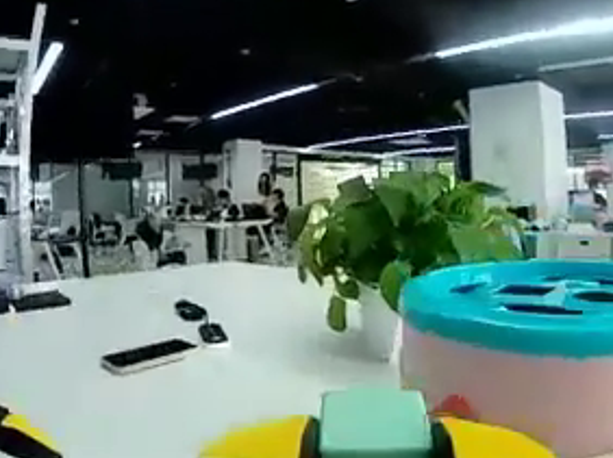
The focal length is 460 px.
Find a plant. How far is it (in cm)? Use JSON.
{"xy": [416, 222], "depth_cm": 63.2}
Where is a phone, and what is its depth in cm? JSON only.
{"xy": [135, 359], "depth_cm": 63.9}
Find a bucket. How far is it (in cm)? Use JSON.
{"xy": [590, 357], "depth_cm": 16.2}
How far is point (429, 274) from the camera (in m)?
0.297
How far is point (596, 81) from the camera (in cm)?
501.6
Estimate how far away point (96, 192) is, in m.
5.866
